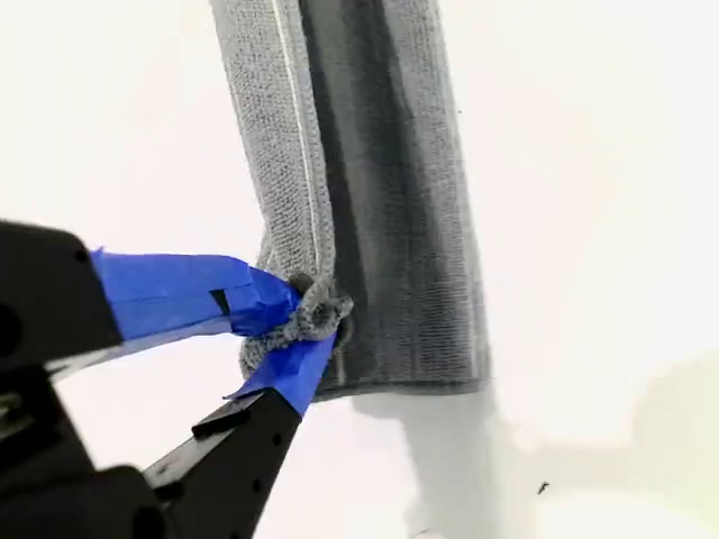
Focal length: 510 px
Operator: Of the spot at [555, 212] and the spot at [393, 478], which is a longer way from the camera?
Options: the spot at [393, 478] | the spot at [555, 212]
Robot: the spot at [393, 478]
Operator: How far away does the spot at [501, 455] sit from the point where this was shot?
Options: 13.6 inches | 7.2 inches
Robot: 7.2 inches
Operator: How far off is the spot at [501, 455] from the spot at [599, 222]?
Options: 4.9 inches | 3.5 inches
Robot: 3.5 inches
